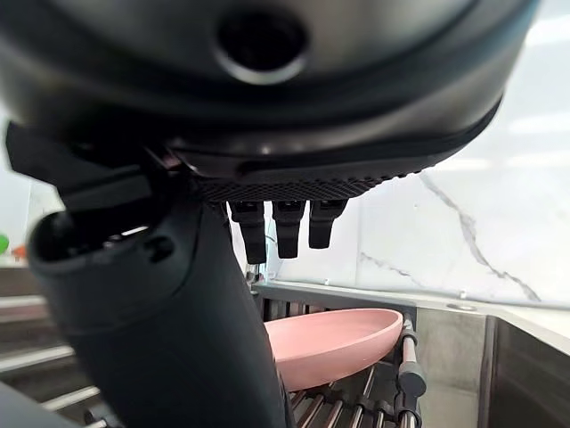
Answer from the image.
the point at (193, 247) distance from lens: 60 millimeters
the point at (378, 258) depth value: 481 millimeters
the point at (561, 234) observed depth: 363 millimeters
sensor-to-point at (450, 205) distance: 429 millimeters
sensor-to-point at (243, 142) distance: 58 millimeters
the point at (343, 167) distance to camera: 69 millimeters
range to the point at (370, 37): 45 millimeters
